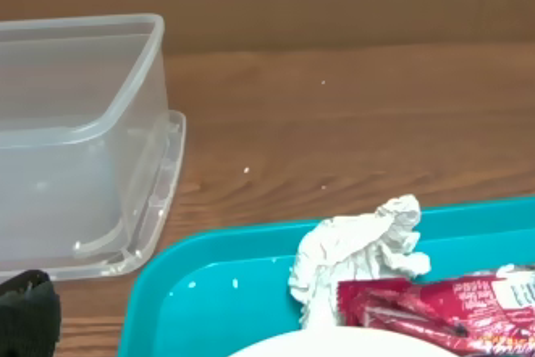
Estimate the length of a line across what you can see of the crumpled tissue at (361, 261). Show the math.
True span ≈ 7.7 cm
Edge pixels: (289, 284), (415, 245)
Apparent span = √((415 − 289)² + (284 − 245)²) = 132 px
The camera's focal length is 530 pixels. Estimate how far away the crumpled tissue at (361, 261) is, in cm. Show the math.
Distance from the camera = focal length × true span ÷ apparent span = 530 × 7.7 ÷ 132 = 30.9 cm
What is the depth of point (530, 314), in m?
0.27
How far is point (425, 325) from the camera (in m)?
0.26
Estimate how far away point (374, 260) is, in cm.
28.8
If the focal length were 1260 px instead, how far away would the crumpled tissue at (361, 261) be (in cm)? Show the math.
Distance from the camera = focal length × true span ÷ apparent span = 1260 × 7.7 ÷ 132 = 73.5 cm
